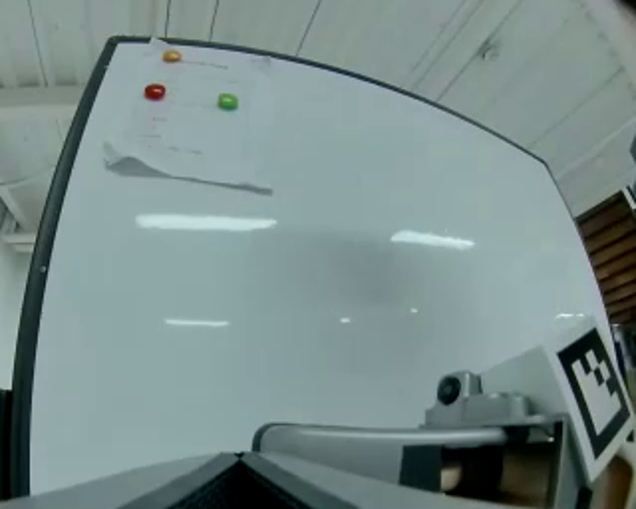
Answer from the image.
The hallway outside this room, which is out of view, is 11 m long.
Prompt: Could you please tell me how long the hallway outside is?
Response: 11 m

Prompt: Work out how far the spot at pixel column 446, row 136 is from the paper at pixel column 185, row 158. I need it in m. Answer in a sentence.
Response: The paper at pixel column 185, row 158 lies at a distance from the spot at pixel column 446, row 136 of about 0.523 m.

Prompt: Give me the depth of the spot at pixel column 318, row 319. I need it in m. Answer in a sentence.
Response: The distance from the camera to the spot at pixel column 318, row 319 comes out to 0.303 m.

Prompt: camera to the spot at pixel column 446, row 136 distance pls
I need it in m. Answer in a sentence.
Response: The z-distance from the camera to the spot at pixel column 446, row 136 is 0.621 m.

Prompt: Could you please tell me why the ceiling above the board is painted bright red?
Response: It isn't red; the ceiling is white.

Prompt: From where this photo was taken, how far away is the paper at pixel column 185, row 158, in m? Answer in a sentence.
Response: The distance from the camera to the paper at pixel column 185, row 158 comes out to 0.327 m.

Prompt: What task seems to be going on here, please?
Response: Unclear; possibly working at a whiteboard.

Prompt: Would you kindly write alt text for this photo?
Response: A wide-angle view looks up at a whiteboard with colorful round magnets, with a small camera and a black-and-white marker in the foreground.

